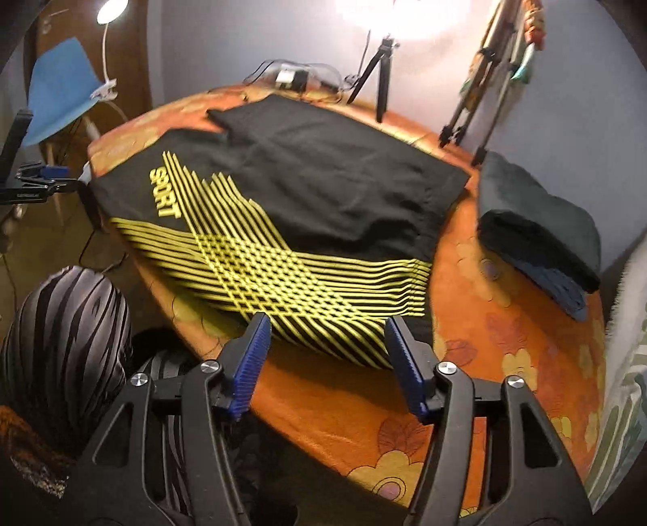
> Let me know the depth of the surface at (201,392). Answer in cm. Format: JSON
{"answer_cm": 6.2}
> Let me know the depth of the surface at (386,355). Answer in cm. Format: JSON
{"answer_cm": 16.1}
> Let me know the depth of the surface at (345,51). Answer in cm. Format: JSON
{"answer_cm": 52.3}
